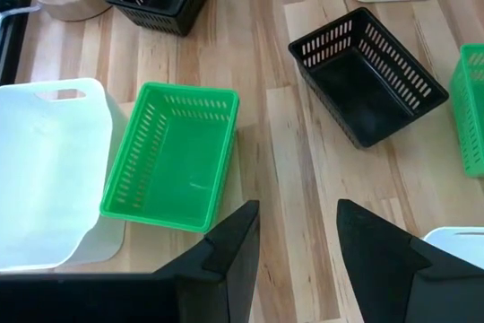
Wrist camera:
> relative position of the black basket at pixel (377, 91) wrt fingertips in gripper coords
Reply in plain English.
12.4 cm to the right, 1.5 cm up and 29.7 cm forward, relative to the hand.
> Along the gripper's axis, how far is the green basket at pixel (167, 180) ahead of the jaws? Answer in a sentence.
That'd be 23.2 cm.
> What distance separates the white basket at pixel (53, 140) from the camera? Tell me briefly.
38.4 cm, roughly.
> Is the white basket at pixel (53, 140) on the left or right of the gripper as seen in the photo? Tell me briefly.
Left!
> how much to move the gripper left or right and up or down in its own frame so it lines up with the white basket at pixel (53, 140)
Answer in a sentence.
The in-plane displacement from the gripper axis to the white basket at pixel (53, 140) amounts to 30.8 cm to the left and 4.6 cm down.
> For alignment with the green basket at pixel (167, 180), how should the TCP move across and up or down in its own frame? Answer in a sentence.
To line the gripper up with the green basket at pixel (167, 180) in its own frame, it should move 14.5 cm to the left and 8.6 cm down.
